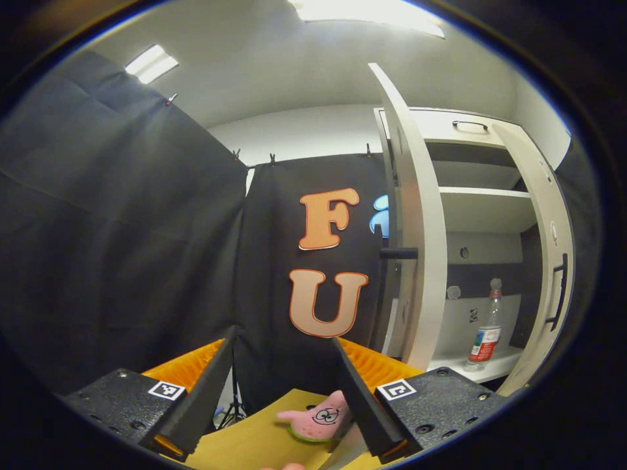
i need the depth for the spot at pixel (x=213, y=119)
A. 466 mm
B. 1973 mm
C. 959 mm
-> B
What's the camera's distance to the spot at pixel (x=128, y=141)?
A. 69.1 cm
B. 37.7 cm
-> B
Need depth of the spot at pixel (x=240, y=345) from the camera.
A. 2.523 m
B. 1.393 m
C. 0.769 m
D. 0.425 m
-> C
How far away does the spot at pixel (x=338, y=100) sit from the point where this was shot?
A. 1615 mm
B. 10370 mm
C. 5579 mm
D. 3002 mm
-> A
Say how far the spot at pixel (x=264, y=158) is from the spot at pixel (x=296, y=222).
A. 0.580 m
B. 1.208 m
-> A
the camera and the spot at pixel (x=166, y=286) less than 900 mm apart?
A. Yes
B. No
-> A
